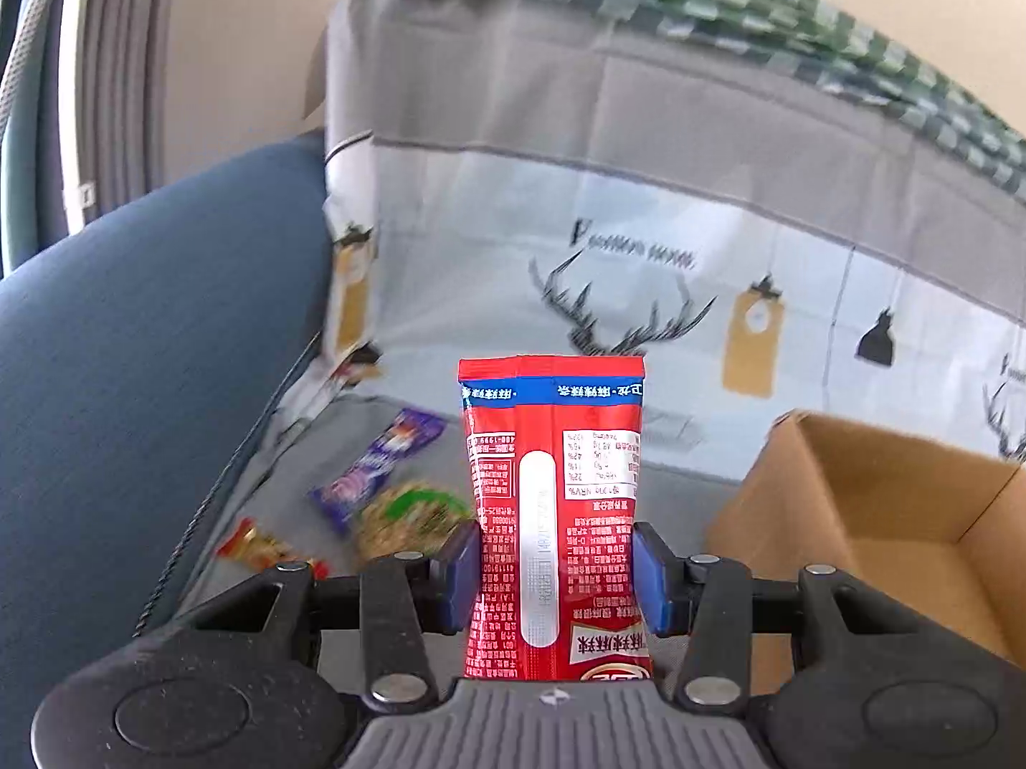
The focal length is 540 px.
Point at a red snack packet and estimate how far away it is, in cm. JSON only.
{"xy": [553, 500], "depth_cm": 14.9}
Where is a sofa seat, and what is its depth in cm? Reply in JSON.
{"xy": [681, 507], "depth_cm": 40.8}
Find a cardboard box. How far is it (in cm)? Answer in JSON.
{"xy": [897, 500], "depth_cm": 35.8}
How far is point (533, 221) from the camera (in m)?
0.502
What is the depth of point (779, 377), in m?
0.542
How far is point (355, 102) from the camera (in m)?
0.401
